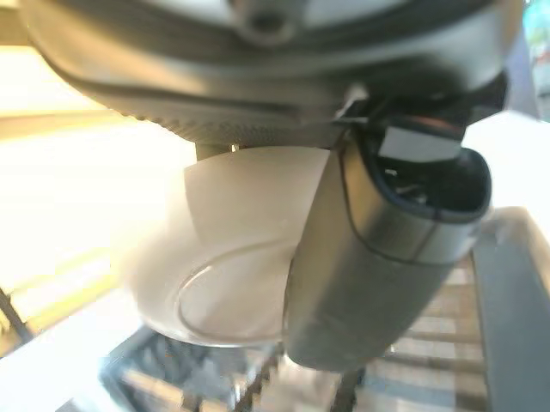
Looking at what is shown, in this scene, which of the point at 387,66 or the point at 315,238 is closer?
the point at 387,66

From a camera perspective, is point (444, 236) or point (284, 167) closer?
point (444, 236)

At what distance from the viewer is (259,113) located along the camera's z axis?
53mm

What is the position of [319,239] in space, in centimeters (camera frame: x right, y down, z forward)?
(0.7, 0.4, 6.0)

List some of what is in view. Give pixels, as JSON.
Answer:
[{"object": "plate", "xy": [223, 257]}]

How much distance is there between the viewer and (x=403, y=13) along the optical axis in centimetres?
3.9

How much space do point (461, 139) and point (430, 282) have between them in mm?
29

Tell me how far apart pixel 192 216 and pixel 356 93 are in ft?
0.22

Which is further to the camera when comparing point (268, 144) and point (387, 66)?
point (268, 144)

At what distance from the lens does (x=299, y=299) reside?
0.07 meters

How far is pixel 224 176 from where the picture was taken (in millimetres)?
83

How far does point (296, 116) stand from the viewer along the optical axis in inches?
2.10

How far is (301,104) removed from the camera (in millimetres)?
50

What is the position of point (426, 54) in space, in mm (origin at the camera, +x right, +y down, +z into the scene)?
(21, -24, 39)

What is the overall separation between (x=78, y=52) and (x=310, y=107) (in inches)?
1.59

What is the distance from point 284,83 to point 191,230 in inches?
2.55

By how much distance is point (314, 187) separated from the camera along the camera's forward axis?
71 mm

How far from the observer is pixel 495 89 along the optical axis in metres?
0.04
